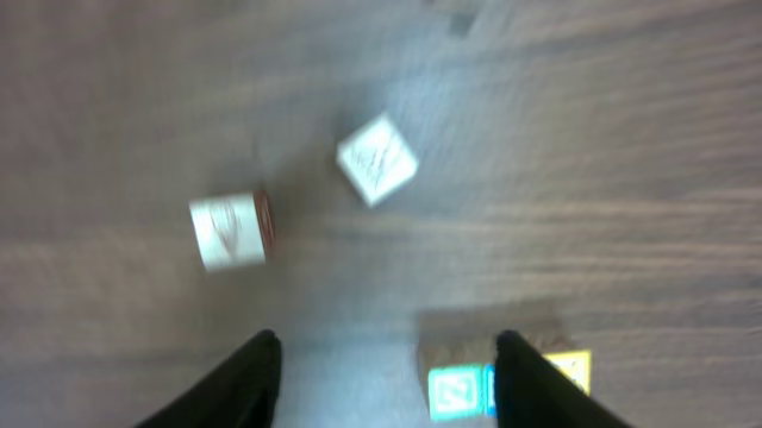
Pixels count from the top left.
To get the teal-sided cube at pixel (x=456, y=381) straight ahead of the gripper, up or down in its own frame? down
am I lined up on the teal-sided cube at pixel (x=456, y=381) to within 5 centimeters nope
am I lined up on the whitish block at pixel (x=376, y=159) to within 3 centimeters yep
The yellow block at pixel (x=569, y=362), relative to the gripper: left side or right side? right
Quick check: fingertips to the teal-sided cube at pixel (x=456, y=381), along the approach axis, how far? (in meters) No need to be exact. approx. 0.07 meters
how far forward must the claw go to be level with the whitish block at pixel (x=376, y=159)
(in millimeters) approx. 106 millimeters
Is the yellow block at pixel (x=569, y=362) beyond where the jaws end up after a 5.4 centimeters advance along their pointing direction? yep
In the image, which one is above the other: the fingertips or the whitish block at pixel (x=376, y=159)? the whitish block at pixel (x=376, y=159)
